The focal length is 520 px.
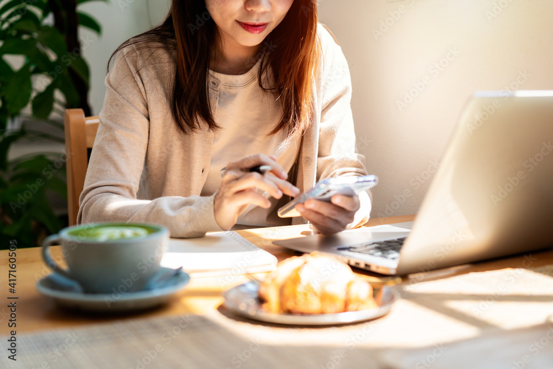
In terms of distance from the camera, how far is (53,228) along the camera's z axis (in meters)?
2.18

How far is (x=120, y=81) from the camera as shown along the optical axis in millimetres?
1185

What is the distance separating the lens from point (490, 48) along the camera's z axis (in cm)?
124

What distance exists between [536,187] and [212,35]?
84 centimetres

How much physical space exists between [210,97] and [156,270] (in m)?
0.74

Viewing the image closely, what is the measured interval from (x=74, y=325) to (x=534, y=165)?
0.57m

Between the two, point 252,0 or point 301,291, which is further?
point 252,0

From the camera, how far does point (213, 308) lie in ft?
1.82

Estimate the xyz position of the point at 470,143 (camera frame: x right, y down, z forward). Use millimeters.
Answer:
(206, -44, 558)

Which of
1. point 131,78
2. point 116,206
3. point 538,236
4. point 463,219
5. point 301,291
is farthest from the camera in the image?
point 131,78

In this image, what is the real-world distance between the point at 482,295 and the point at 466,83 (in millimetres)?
844

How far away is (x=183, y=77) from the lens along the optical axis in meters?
1.20

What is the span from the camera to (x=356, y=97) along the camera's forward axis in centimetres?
171

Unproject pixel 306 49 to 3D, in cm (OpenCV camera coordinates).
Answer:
(7, -33, 127)

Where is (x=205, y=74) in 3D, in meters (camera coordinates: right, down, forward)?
(-0.16, -0.26, 1.22)

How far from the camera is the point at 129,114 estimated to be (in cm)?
115

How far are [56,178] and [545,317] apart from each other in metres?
2.17

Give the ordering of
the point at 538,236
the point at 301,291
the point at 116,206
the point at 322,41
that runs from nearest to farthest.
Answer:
the point at 301,291 < the point at 538,236 < the point at 116,206 < the point at 322,41

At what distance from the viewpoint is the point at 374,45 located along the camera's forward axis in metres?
1.60

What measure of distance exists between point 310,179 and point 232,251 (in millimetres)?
562

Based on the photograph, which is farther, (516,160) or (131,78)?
(131,78)

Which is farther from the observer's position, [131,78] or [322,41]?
[322,41]

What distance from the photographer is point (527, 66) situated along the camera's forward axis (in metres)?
1.16
